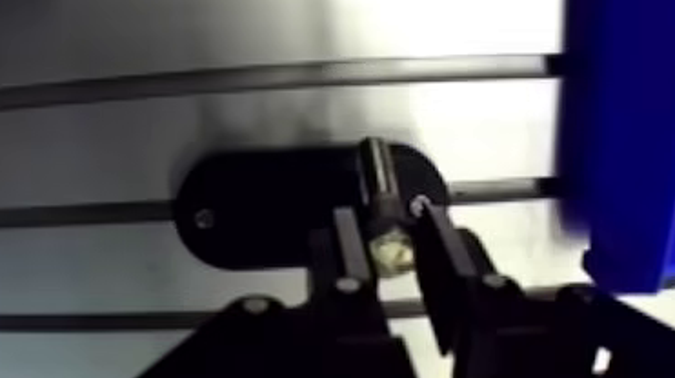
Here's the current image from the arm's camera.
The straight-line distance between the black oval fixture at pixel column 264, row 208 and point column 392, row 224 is 0.089 m.
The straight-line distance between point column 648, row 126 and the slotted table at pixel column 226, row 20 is 0.153 m.
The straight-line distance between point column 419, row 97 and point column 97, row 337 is 0.168 m.
